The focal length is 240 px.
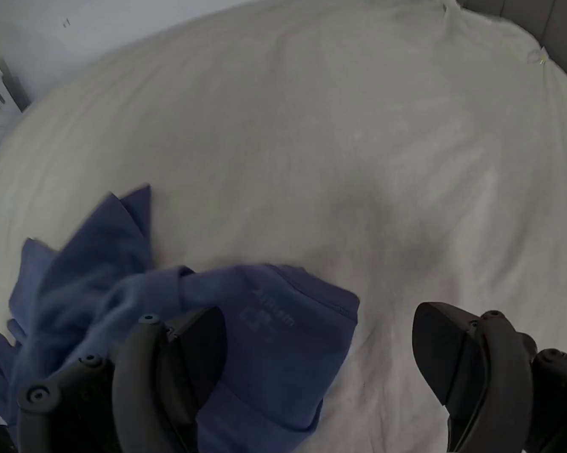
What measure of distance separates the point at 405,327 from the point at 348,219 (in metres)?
0.08

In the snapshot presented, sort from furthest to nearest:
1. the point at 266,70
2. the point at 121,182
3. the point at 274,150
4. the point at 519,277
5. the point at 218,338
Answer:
the point at 266,70 → the point at 121,182 → the point at 274,150 → the point at 519,277 → the point at 218,338

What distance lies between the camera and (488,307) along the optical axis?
10.6 cm

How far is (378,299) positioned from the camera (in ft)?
0.42

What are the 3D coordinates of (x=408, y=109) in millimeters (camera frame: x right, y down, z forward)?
(114, -109, 185)

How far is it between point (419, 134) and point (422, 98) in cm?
5.7

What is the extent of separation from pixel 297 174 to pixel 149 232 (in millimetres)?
127

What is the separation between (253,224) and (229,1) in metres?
0.92

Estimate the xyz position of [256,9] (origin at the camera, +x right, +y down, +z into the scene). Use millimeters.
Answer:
(-102, -575, 475)

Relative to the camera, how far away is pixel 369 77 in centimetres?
21.7

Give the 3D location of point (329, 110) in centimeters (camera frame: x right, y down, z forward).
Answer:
(4.1, -10.6, 20.2)

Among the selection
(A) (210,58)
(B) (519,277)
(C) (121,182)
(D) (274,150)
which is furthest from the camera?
(A) (210,58)

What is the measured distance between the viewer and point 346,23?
0.32m

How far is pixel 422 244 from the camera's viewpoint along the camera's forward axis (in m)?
0.13

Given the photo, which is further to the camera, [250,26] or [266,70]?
[250,26]

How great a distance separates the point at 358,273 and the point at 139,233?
0.519ft

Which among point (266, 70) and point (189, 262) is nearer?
point (189, 262)

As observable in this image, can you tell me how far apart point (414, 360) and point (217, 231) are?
14.9cm

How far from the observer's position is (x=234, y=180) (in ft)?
0.61

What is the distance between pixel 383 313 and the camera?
0.406 ft

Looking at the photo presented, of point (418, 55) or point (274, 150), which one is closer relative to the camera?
point (274, 150)

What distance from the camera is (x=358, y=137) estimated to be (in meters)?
0.18

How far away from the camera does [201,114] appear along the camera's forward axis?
0.775 ft
